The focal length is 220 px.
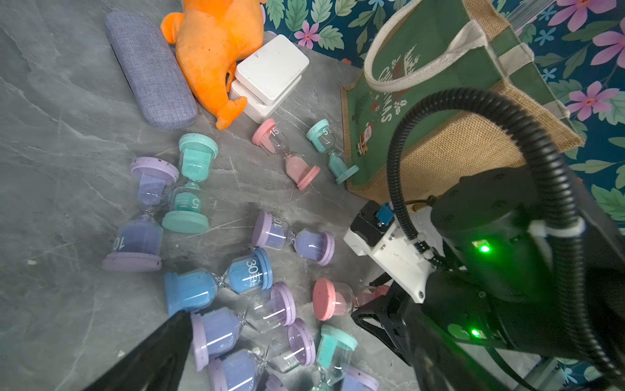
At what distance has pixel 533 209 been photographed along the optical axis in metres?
0.111

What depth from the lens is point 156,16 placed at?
331mm

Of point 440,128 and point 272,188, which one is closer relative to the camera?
point 440,128

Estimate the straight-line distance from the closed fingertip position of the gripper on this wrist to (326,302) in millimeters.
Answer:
178

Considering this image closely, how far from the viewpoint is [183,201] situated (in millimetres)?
226

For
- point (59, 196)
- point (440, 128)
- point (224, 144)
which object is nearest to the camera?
point (59, 196)

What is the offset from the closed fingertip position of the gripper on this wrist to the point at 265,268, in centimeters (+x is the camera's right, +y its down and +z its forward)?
(-3.9, 2.1, 13.8)

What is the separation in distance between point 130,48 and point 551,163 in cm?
37.6

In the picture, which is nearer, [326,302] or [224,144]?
[326,302]

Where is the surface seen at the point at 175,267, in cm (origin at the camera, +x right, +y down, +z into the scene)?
(-13.2, 6.9, 23.0)

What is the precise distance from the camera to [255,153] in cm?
32.9

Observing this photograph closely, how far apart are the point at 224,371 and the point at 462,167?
374mm

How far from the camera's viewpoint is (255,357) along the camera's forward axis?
0.220 metres

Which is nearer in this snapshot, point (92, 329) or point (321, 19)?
point (92, 329)

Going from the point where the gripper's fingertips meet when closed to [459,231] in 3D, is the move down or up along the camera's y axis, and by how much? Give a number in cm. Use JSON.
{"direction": "up", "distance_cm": 3.1}

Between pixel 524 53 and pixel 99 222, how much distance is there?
624 mm

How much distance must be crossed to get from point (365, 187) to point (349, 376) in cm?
25.2

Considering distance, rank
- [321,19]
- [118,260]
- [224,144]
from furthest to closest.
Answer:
[321,19]
[224,144]
[118,260]

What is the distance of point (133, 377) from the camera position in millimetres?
61

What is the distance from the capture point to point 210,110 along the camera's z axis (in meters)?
0.302

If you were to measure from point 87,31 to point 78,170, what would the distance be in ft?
0.600

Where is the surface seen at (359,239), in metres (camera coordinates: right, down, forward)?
(0.057, 0.040, 0.217)

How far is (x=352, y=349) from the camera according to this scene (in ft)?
0.817

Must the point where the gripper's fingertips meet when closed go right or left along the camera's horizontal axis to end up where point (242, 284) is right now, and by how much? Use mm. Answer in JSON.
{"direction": "left", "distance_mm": 62}

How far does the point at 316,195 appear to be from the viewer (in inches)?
14.07

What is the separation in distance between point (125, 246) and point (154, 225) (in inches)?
1.12

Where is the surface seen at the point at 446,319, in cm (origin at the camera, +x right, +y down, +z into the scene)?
(11.9, 9.5, 17.9)
